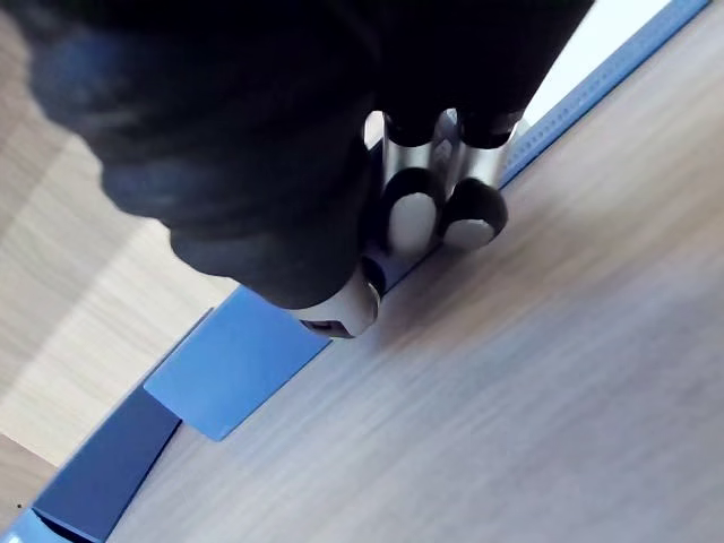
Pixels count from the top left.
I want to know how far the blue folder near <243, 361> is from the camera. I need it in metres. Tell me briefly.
0.156 metres, roughly.
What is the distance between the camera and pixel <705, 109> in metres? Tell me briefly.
Maybe 0.096 metres.
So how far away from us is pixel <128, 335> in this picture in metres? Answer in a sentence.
It's roughly 0.399 metres from the lens.
